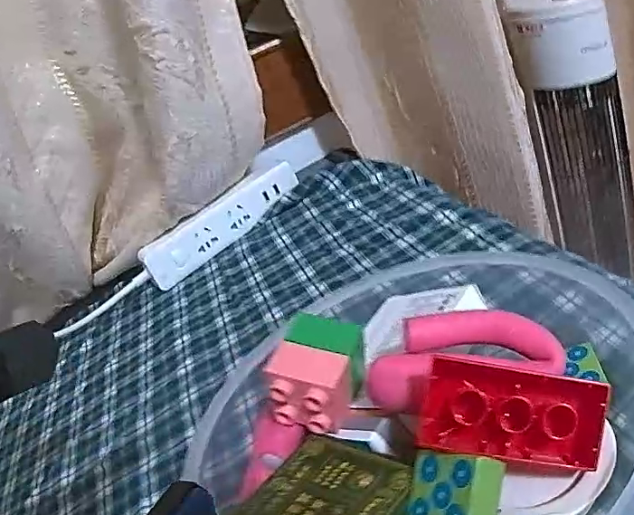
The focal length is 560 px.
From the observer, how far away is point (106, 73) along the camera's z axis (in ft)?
1.871

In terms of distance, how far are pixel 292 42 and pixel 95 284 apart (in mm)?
358

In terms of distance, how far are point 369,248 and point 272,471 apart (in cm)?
23.6

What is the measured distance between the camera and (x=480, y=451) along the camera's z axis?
17.1cm

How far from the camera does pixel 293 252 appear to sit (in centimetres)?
48.7

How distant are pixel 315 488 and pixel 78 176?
473 millimetres

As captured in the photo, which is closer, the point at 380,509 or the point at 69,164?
the point at 380,509

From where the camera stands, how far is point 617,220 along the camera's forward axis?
64.0cm

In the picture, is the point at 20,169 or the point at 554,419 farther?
the point at 20,169

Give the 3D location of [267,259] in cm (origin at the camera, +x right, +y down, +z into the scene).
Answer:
(-4.5, 0.1, 49.9)

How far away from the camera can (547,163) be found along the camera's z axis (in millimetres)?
589

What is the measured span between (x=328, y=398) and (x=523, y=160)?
44.4cm

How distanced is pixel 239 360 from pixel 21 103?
36.9 cm

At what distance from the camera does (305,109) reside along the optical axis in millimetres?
669

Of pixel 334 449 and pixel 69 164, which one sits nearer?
pixel 334 449

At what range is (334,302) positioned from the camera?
324mm

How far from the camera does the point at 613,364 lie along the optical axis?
22.3 centimetres

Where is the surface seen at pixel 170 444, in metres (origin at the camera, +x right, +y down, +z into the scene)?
(-0.096, 0.113, 0.329)

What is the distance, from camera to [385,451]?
0.214m

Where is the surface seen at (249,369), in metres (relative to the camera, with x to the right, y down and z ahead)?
(-0.038, 0.060, 0.303)

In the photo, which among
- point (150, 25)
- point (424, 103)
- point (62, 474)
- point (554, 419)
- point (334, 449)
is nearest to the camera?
point (554, 419)

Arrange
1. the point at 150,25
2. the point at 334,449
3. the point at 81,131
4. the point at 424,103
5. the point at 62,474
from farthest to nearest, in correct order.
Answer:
the point at 424,103, the point at 81,131, the point at 150,25, the point at 62,474, the point at 334,449

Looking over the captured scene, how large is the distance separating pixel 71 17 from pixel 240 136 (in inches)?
9.71
